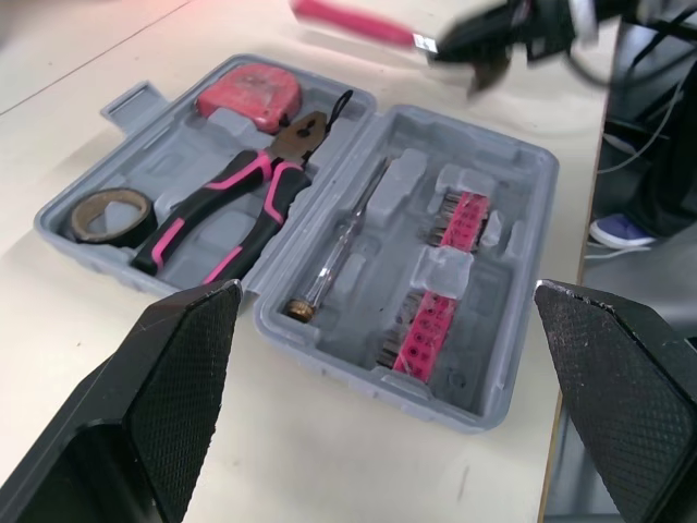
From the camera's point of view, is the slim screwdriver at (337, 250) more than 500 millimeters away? Nope.
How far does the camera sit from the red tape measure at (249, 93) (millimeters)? Looks like 295 millimeters.
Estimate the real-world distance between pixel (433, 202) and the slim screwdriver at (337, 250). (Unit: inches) Somewhere around 2.8 inches.
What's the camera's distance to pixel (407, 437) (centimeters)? It's roughly 18.8 centimeters from the lens.
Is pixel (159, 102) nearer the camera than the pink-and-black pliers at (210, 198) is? Nope.
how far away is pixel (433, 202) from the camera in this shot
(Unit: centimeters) About 26.1 centimeters.
